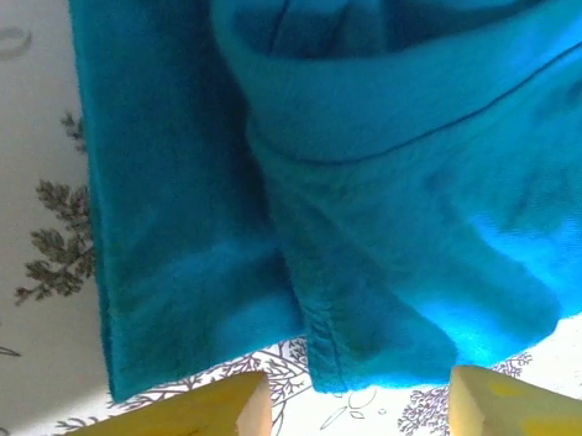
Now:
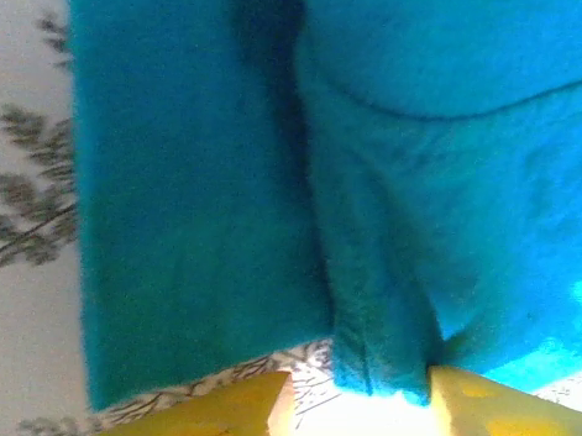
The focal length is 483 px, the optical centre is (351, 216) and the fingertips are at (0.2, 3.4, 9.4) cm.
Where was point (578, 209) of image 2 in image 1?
[481, 215]
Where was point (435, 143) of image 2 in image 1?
[350, 178]
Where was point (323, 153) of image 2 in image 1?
[275, 193]
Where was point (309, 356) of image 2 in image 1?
[284, 353]
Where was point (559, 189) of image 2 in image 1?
[460, 201]
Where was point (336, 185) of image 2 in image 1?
[289, 216]
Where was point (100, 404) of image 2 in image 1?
[119, 399]
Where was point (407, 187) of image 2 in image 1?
[337, 212]
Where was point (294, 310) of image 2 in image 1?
[269, 316]
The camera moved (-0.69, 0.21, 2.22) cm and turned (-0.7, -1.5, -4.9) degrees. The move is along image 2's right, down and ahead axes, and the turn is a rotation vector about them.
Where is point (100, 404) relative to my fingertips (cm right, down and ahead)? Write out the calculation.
Match in image 1: (119, 399)
Lens distortion: small
Corrected for the turn = (119, 399) rotated by (0.7, 1.5, 4.9) degrees = (121, 370)
Shift in y = 370 - 404 = -34 px
Pixels from centre = 370 - 216 = 154 px
Depth = (focal length · move down - pixels from centre · move ahead) / shift = (483 · 0.21 - 154 · 2.22) / (-34) = (101.43 - 341.88) / (-34) = -240.45 / (-34) = 7.1 cm
Right of the camera = (x - centre x) · depth / focal length = (100 - 351) · 7.1 / 483 = -3.7 cm
Down from the camera = (y - centre y) · depth / focal length = (404 - 216) · 7.1 / 483 = 2.8 cm
From the fingertips = (right, down, depth) - fingertips = (-3.7, 2.8, 7.1) - (0.2, 3.4, 9.4) = (-3.9, -0.6, -2.3) cm
Between the fingers? maybe
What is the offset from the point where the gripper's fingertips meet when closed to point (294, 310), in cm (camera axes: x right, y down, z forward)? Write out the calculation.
Match in image 1: (269, 316)
Lens distortion: small
Corrected for the turn = (269, 316) rotated by (0.7, 1.5, 4.9) degrees = (274, 303)
Shift in x = 274 - 294 = -20 px
Pixels from centre = 274 - 351 = -77 px
Depth = (focal length · move right - pixels from centre · move ahead) / shift = (483 · (-0.69) - (-77) · 2.22) / (-20) = (-333.27 - (-170.94)) / (-20) = -162.33 / (-20) = 8.1 cm
Right of the camera = (x - centre x) · depth / focal length = (294 - 351) · 8.1 / 483 = -1.0 cm
Down from the camera = (y - centre y) · depth / focal length = (310 - 216) · 8.1 / 483 = 1.6 cm
From the fingertips = (right, down, depth) - fingertips = (-1.0, 1.6, 8.1) - (0.2, 3.4, 9.4) = (-1.2, -1.8, -1.3) cm
Between the fingers? no
